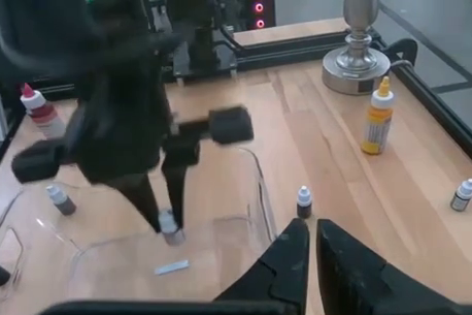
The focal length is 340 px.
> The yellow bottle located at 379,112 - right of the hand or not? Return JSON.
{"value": true}
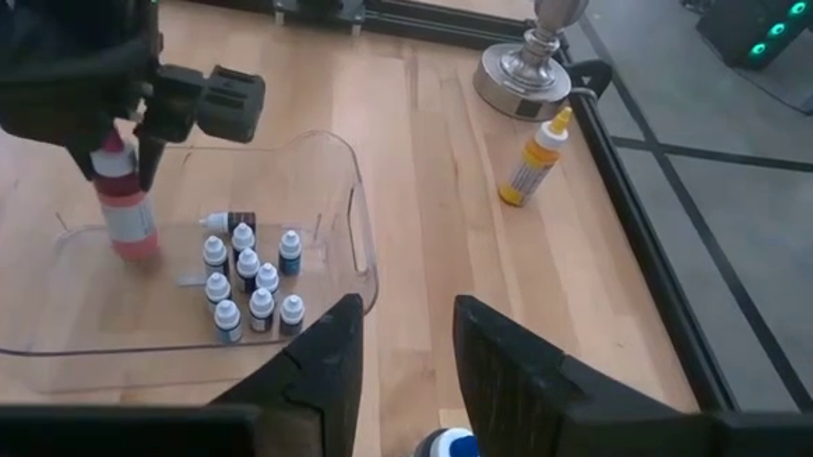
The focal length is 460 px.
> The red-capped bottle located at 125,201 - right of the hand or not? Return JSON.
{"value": false}
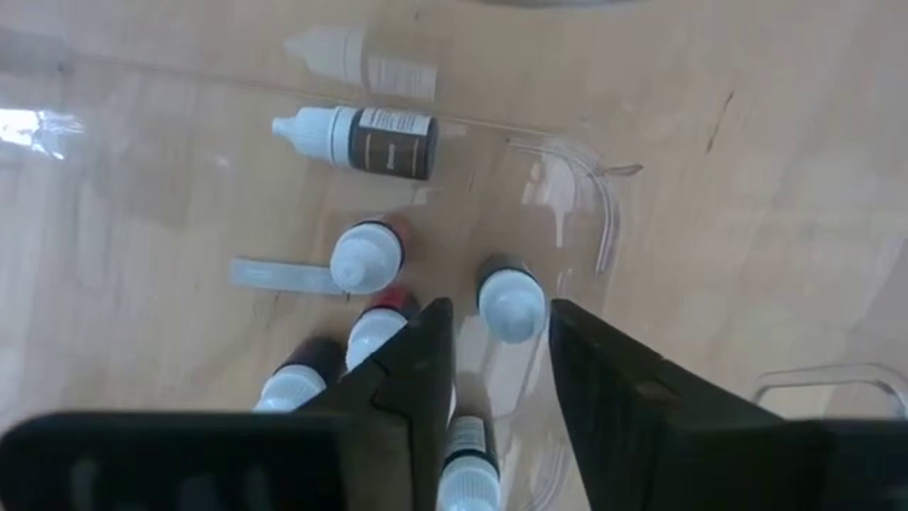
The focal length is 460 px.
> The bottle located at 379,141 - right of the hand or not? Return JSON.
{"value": false}
